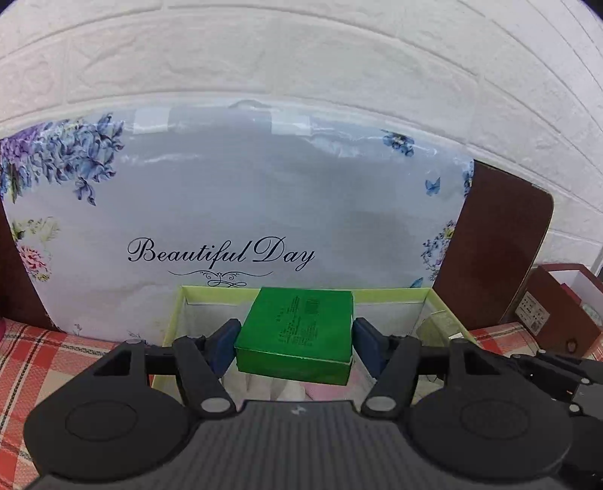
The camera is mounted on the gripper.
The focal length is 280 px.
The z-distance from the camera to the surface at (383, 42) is 178 mm.
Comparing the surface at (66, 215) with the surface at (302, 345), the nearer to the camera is the surface at (302, 345).
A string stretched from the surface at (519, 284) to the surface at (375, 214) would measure 318 mm.
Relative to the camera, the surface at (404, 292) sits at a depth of 298 mm.
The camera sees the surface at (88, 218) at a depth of 196 mm.
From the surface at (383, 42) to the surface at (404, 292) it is 256 mm.
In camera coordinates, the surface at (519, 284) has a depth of 346 mm.
